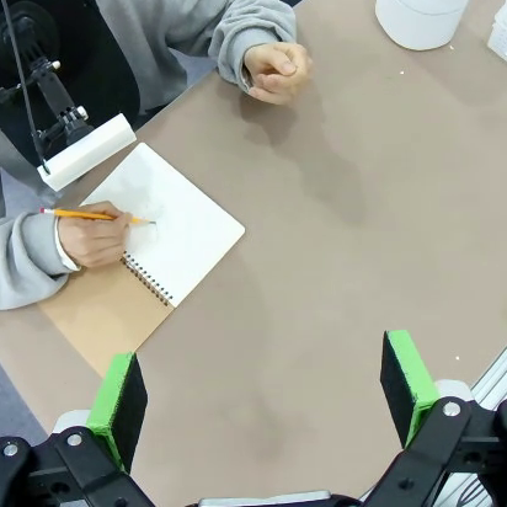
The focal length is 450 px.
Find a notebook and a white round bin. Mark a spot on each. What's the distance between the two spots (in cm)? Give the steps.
Notebook: at (107, 309), depth ≈ 58.9 cm
White round bin: at (416, 15), depth ≈ 56.4 cm
Difference in the image plane ≈ 61.2 cm
Depth difference = 58.9 - 56.4 = 2.5 cm
Total distance = √(difference in the image plane² + depth difference²) = √(61.2² + 2.5²) = 61.3 cm
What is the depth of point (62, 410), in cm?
55.7
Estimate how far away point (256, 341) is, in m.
0.552
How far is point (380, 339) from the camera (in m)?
0.530
